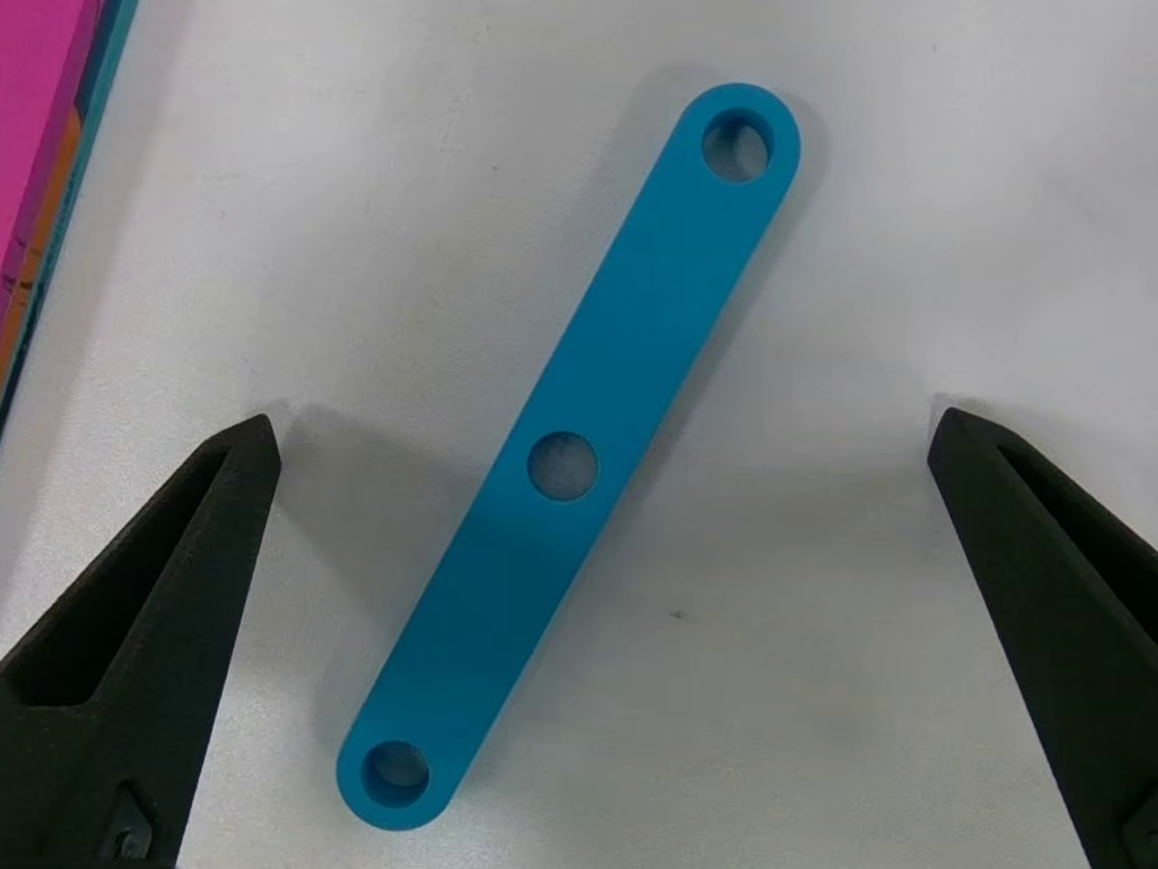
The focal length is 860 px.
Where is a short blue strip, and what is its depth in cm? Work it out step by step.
Location: (565, 461)
Endpoints: (369, 822), (767, 93)
Size in the image = √((767 − 369)² + (822 − 93)²) = 831 px
True size ≈ 11.8 cm
Distance from the camera = focal length × true size ÷ size in the image = 860 × 11.8 ÷ 831 = 12.2 cm
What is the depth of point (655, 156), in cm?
12.9
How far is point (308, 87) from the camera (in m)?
0.130
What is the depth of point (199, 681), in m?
0.097
